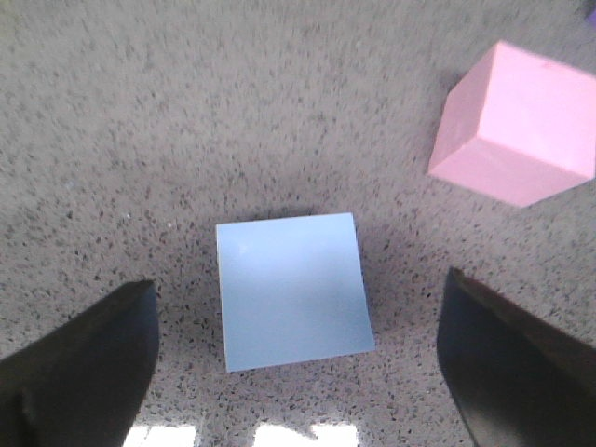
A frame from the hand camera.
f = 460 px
Query: How much farther away does the blue block @ x=292, y=289 sit than the spot at pixel x=41, y=385?
A) 0.06 meters
B) 0.13 meters
C) 0.08 meters
Result: B
Query: How far does the camera sit from the spot at pixel x=490, y=112?
A) 0.11 meters
B) 0.23 meters
Result: B
Query: Need the farther of the spot at pixel x=166, y=60 and the spot at pixel x=51, y=237 from the camera.
A) the spot at pixel x=51, y=237
B) the spot at pixel x=166, y=60
Result: B
Query: Which one is closer up, the spot at pixel x=109, y=246 or the spot at pixel x=322, y=288?
A) the spot at pixel x=109, y=246
B) the spot at pixel x=322, y=288
Result: B
Query: Say how far the blue block @ x=292, y=289 is from the spot at pixel x=51, y=237.
A) 0.45 meters
B) 0.14 meters
C) 0.25 meters
Result: B
Query: From where this photo was taken, how far away is the spot at pixel x=491, y=192?
A) 0.72 meters
B) 0.44 meters
C) 0.17 meters
D) 0.28 meters
Result: D
Query: Kindly provide the distance between the spot at pixel x=490, y=112 and the spot at pixel x=491, y=192.
A) 0.06 meters
B) 0.11 meters
Result: A
